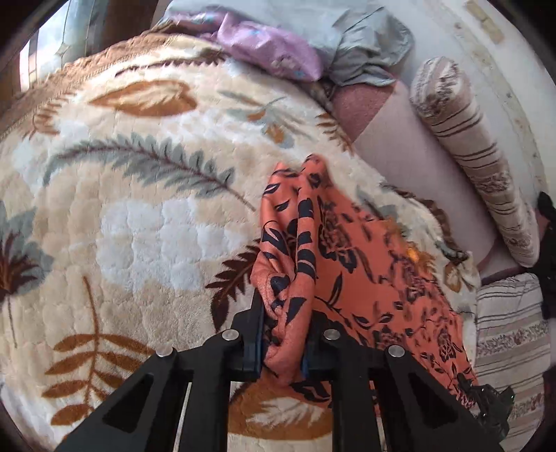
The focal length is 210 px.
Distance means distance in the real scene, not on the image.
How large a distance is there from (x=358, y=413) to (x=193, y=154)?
24.4 centimetres

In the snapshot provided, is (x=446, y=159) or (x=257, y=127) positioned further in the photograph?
(x=446, y=159)

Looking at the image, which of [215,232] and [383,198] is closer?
[215,232]

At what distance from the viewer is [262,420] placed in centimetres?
12.9

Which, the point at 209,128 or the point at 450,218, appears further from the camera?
the point at 450,218

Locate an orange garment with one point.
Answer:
(351, 264)

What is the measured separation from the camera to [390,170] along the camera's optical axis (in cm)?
43.2

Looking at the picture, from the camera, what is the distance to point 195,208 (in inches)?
7.29

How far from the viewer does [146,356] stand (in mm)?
115

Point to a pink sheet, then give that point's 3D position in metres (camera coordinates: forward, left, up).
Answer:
[417, 163], at (0.401, -0.329, 0.178)

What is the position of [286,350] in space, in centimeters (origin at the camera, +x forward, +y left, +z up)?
(7.9, -0.4, -4.6)

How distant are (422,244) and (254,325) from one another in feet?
1.462

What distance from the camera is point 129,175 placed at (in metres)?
0.162

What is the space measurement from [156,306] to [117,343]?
4.5 cm

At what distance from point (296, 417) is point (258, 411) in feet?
0.126

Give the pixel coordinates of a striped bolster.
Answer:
(479, 167)

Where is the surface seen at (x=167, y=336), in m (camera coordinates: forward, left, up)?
(0.131, 0.081, -0.072)

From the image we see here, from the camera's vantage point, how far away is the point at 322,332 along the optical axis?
81 millimetres

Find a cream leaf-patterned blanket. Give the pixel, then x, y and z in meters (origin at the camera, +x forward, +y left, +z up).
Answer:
(138,216), at (0.155, 0.118, 0.020)

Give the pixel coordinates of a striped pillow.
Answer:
[511, 341]

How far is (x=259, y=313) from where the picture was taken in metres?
0.094

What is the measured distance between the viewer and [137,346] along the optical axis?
11.5 centimetres
